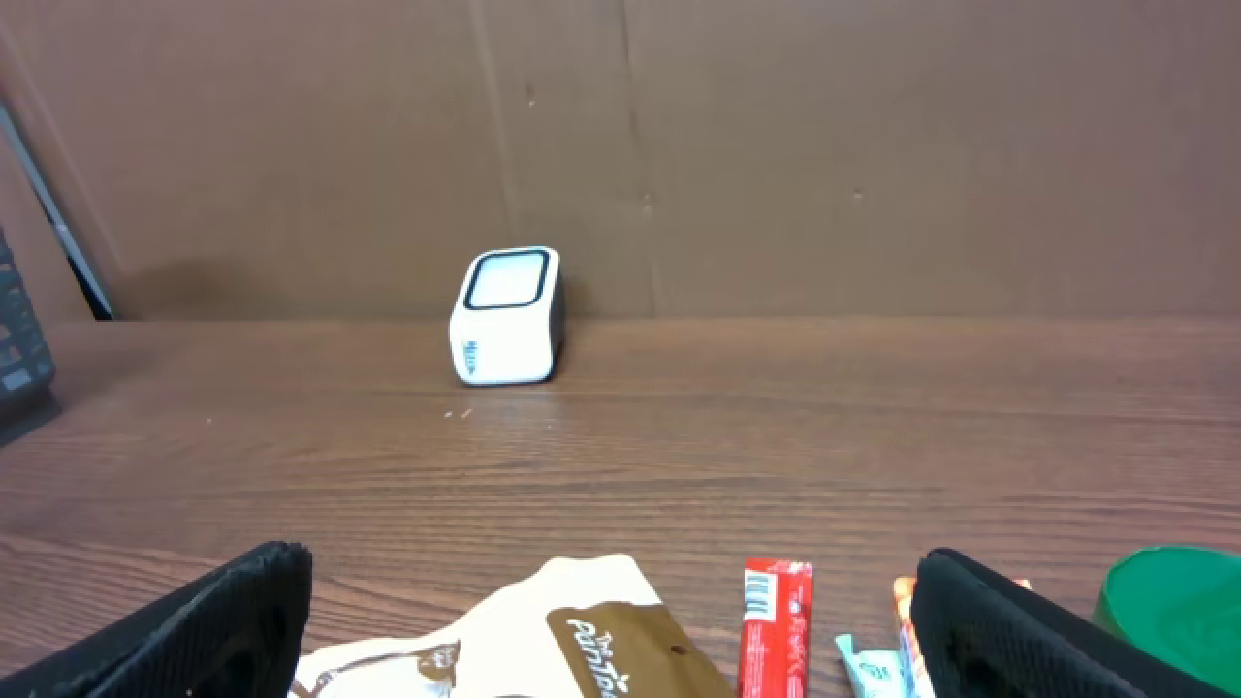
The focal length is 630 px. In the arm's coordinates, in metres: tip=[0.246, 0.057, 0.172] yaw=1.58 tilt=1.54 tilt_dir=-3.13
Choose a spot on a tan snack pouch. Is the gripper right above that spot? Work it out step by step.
Tan snack pouch: at (574, 633)
Where the gripper would land: below the picture
Error right in the picture ≈ -0.037 m
Error up in the picture ≈ 0.122 m
Picture right, in the arm's axes = (cos(yaw), sin(yaw)) = (cos(1.58), sin(1.58)) = (-0.009, 1.000)
Picture up, in the arm's axes = (-sin(yaw), cos(yaw)) = (-1.000, -0.009)
Move = error right × picture right + error up × picture up = -0.037 × (-0.009, 1.000) + 0.122 × (-1.000, -0.009) = (-0.122, -0.038) m
Goal = tip + move = (0.246, 0.057) + (-0.122, -0.038) = (0.124, 0.019) m
Length of the move = √((-0.122)² + (-0.038)²) = 0.128 m
Lined up (within 0.02 m)? 0.128 ≥ 0.02, so no
